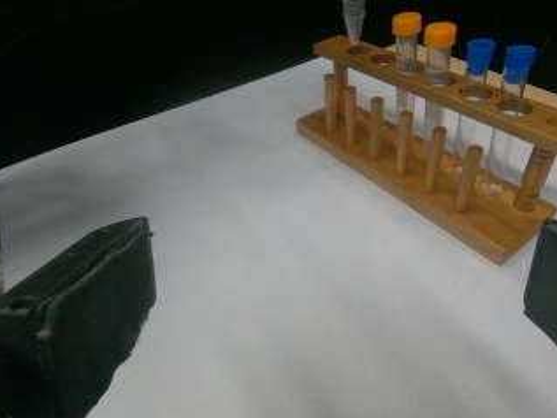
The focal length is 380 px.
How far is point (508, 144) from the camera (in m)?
0.270
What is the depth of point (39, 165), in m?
0.407
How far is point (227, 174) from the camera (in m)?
0.368
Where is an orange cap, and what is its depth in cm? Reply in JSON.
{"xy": [441, 30], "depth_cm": 26.0}
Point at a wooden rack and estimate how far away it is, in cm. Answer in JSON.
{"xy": [496, 222], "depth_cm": 27.4}
